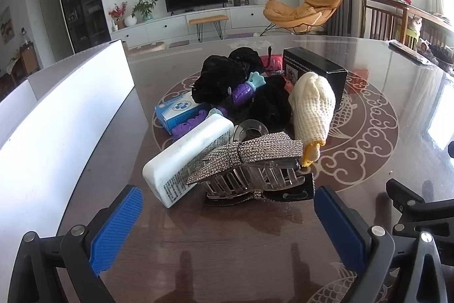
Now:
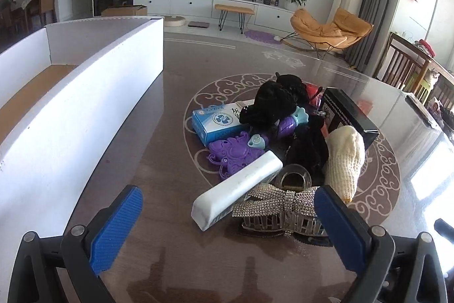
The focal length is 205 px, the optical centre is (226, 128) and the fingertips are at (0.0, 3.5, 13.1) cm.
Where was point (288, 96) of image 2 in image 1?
[232, 63]
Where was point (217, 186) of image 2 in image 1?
[160, 154]
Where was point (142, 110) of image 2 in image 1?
[120, 123]
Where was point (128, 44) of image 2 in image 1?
[88, 66]
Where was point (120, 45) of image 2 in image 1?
[80, 69]
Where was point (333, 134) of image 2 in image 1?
[295, 86]
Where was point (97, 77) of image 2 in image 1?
[63, 98]
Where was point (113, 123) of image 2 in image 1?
[89, 137]
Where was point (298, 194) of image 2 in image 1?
[244, 143]
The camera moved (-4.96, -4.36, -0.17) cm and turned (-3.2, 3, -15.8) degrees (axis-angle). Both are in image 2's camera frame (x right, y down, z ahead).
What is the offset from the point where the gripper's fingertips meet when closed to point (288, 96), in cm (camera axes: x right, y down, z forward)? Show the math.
Same point in image 1: (232, 63)
Lens distortion: small
With the camera's turn undone = (232, 63) rotated by (3.2, -3, 15.8) degrees = (241, 53)
Disparity in x = 241 - 288 = -47 px
Pixels from centre = 241 - 226 = 15 px
Depth = (focal length * move right - pixels from centre * move ahead) / disparity = (205 * (-4.96) - 15 * (-0.17)) / (-47) = (-1016.8 - (-2.55)) / (-47) = -1014.25 / (-47) = 21.6 cm
Right of the camera: about 6.9 cm
Down from the camera: about -3.5 cm
From the fingertips = (right, down, depth) - fingertips = (6.9, -3.5, 21.6) - (0.0, 3.5, 13.1) = (6.9, -7.0, 8.5) cm
Would the fingertips close on that exact spot? no
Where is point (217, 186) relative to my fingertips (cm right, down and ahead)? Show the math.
Same point in image 1: (160, 154)
Lens distortion: small
With the camera's turn undone = (160, 154) rotated by (3.2, -3, 15.8) degrees = (145, 122)
Disparity in x = 145 - 217 = -72 px
Pixels from centre = 145 - 226 = -81 px
Depth = (focal length * move right - pixels from centre * move ahead) / disparity = (205 * (-4.96) - (-81) * (-0.17)) / (-72) = (-1016.8 - 13.77) / (-72) = -1030.57 / (-72) = 14.3 cm
Right of the camera: about -0.7 cm
Down from the camera: about 4.2 cm
From the fingertips = (right, down, depth) - fingertips = (-0.7, 4.2, 14.3) - (0.0, 3.5, 13.1) = (-0.7, 0.7, 1.2) cm
Would the fingertips close on that exact spot? maybe
